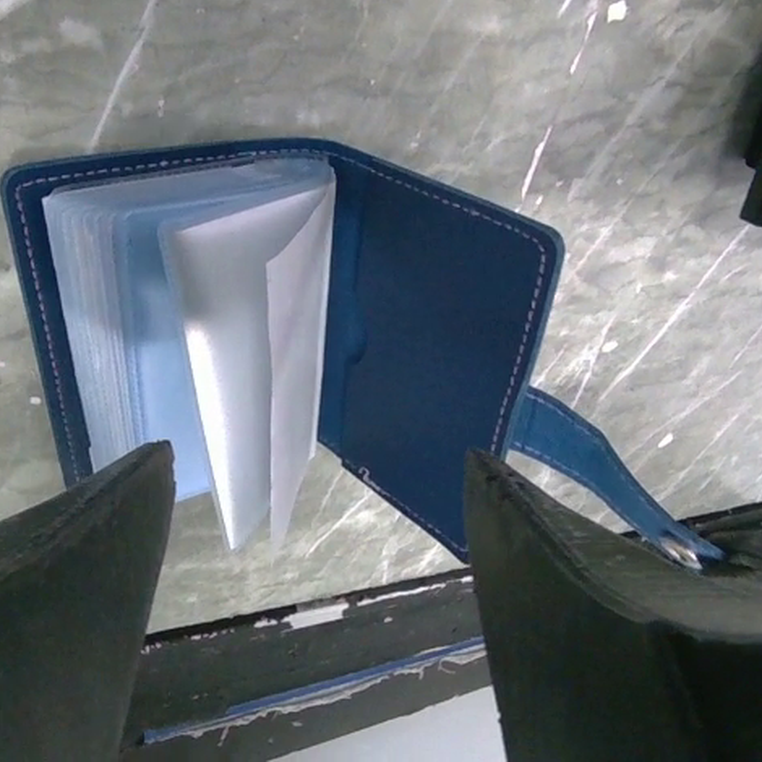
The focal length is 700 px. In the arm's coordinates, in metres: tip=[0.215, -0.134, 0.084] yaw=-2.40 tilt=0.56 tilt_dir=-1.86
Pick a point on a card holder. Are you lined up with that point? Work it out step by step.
Card holder: pixel (445, 266)
Where the gripper would land: (243, 359)
Error right in the image ≈ 0.047 m
Error up in the image ≈ 0.025 m
Image right, in the arm's axes = (cos(yaw), sin(yaw)) = (cos(-2.40), sin(-2.40)) = (-0.737, -0.675)
Image up, in the arm's axes = (-sin(yaw), cos(yaw)) = (0.675, -0.737)
Move = error right × image right + error up × image up = 0.047 × (-0.737, -0.675) + 0.025 × (0.675, -0.737) = (-0.018, -0.050) m
New position = tip + move = (0.215, -0.134) + (-0.018, -0.050) = (0.197, -0.184) m
Length of the move = √((-0.018)² + (-0.050)²) = 0.053 m
Lined up (within 0.02 m)? 0.053 ≥ 0.02, so no
